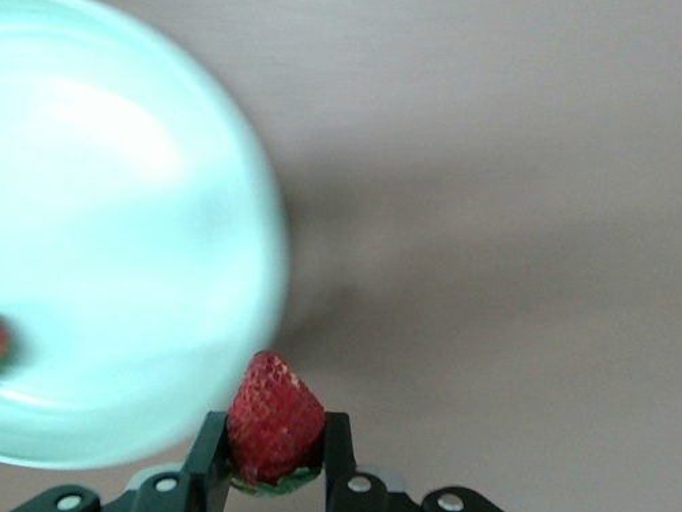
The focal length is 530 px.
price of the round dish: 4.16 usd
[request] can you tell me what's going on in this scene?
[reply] A black two-fingered gripper at the bottom is holding a red strawberry with its green leaves pointing down. To the left is a round, shiny pale turquoise dish with a blurry reddish thing at the edge of the view. The rest of the photo is a plain grey surface with soft shadows.
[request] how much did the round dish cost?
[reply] The round dish cost 4.16 usd.
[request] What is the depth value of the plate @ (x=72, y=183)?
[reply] About 0.215 m
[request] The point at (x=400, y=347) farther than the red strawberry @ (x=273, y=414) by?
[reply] About 0.108 m
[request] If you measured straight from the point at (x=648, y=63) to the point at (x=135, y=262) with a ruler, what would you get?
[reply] About 0.229 m
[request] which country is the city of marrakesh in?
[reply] Marrakesh is in Morocco.
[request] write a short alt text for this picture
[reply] A black gripper holds a red strawberry beside a shiny pale turquoise dish on a grey surface.
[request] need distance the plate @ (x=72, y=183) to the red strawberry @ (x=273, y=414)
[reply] About 0.141 m
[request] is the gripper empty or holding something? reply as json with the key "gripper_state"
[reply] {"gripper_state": "holding something"}
